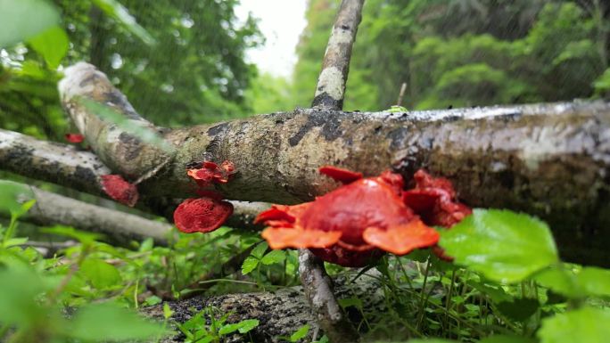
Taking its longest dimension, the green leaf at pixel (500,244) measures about 40 millimeters.
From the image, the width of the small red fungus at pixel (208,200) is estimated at 28 millimeters.
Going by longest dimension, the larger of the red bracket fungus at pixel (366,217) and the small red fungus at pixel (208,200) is the red bracket fungus.
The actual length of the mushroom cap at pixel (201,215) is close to 36 millimeters.
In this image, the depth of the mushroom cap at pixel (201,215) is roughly 317 millimeters.
